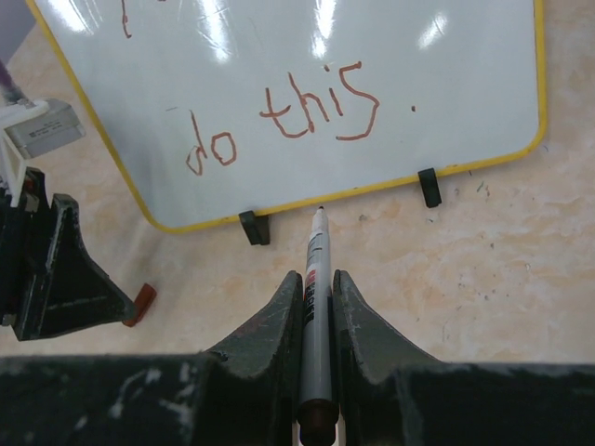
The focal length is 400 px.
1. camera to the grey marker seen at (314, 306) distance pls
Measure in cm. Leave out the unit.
12.0
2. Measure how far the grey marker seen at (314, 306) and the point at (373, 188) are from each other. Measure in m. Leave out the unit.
0.226
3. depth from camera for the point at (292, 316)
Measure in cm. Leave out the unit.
10.3
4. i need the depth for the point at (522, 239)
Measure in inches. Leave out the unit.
11.8
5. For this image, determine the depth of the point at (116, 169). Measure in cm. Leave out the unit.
49.4
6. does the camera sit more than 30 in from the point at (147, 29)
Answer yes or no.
no
